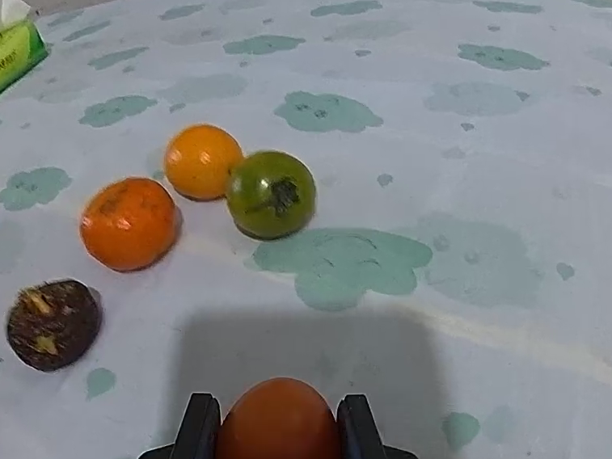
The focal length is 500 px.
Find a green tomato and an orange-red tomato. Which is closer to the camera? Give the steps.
Green tomato: pixel (270, 187), depth ≈ 18.9 cm
Orange-red tomato: pixel (279, 442), depth ≈ 10.4 cm
Comparison: 10.4 < 18.9
Closer: orange-red tomato
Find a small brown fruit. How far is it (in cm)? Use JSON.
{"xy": [54, 322], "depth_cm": 17.2}
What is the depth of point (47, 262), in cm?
23.1
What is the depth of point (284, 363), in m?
0.166
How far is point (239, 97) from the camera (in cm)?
30.8
